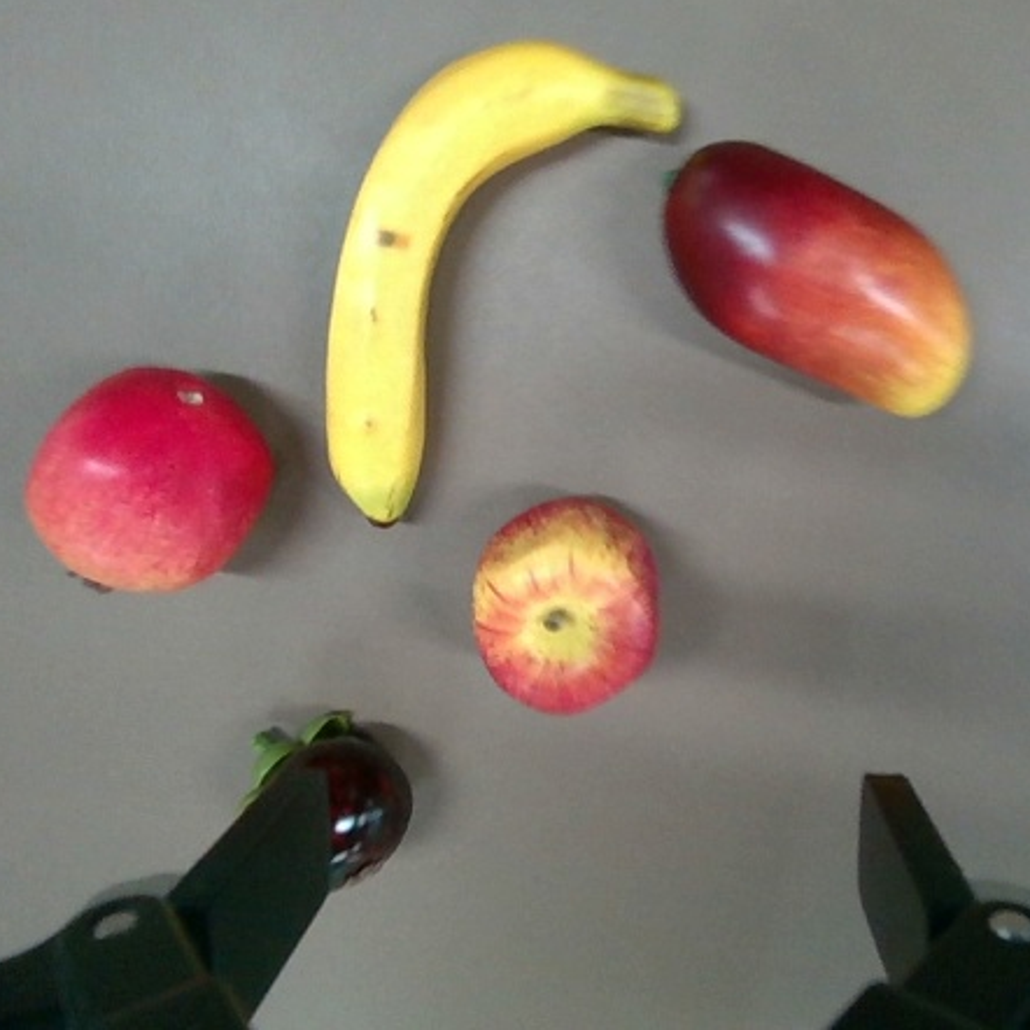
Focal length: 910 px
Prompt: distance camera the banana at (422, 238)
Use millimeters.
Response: ~311 mm

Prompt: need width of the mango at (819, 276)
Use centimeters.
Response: ~6.0 cm

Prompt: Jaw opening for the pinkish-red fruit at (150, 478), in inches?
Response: ~3.1 in

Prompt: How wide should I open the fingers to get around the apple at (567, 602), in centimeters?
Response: ~6.3 cm

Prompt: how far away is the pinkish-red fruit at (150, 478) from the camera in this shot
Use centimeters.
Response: ~29.6 cm

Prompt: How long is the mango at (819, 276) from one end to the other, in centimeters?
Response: ~11.8 cm

